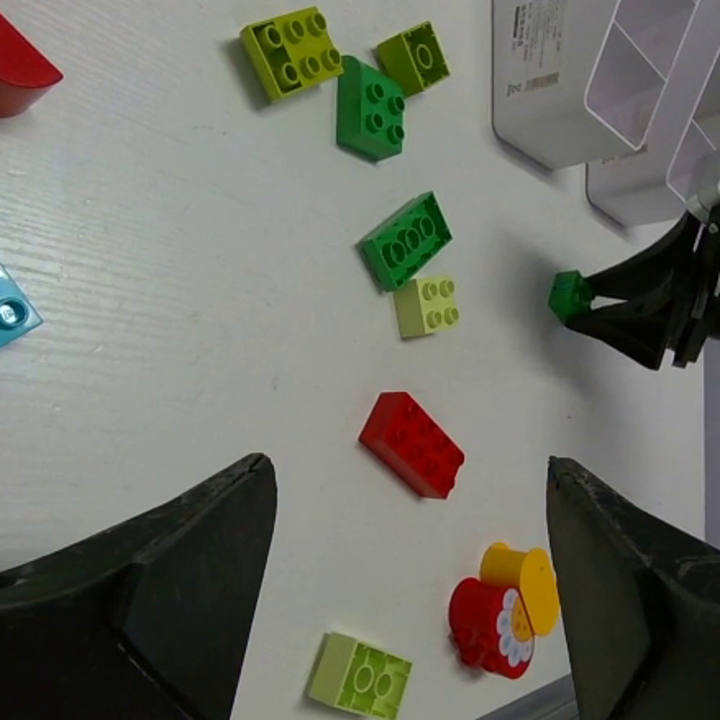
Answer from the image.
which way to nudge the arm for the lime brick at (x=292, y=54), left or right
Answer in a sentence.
Horizontally, the lime brick at (x=292, y=54) is offset from the gripper to the left.
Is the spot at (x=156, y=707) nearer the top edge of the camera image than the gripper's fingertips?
No.
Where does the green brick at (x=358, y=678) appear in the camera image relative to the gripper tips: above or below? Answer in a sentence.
The green brick at (x=358, y=678) appears below the gripper tips in the camera image.
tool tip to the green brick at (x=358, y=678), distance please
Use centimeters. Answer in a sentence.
The distance separating the green brick at (x=358, y=678) from the fingertips is 21.1 centimeters.
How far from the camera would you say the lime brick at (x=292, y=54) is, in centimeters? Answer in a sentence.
The photo places the lime brick at (x=292, y=54) at a depth of 29.4 centimeters.
